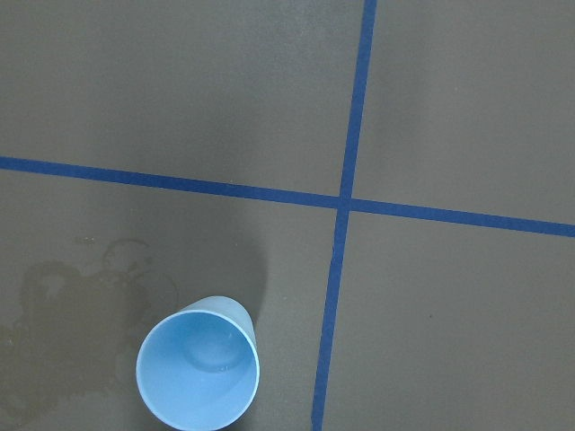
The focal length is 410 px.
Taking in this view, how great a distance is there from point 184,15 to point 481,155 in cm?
26.4

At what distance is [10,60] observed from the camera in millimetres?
329

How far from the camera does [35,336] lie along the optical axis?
33.7 centimetres

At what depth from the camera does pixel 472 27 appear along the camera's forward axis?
333mm

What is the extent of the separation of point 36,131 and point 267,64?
19.3 cm

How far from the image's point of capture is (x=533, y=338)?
0.344 meters

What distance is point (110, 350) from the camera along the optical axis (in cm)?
33.9

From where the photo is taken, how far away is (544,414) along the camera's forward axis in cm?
34.6

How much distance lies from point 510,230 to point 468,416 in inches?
6.27

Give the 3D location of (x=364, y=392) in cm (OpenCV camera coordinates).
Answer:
(6.3, 14.8, 34.3)

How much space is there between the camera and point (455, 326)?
34.2cm

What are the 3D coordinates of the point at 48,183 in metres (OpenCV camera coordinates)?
(-0.192, -0.024, 0.333)

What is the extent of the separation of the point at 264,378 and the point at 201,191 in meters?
0.162

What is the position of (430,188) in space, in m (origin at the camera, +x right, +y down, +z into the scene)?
(0.116, -0.021, 0.338)

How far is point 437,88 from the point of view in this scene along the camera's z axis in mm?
334

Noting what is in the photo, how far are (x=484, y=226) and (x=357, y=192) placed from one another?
4.28 inches

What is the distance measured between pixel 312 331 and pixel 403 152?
16.5cm

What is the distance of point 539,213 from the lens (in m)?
0.340
